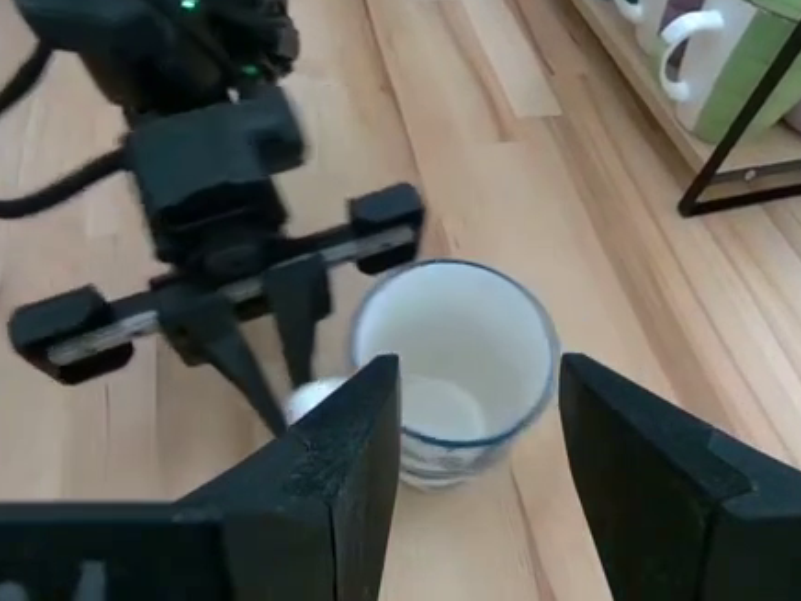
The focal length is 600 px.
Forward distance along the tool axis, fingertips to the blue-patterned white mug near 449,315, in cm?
15.8
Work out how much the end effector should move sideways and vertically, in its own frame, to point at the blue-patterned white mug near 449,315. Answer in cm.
left 0.3, down 6.1
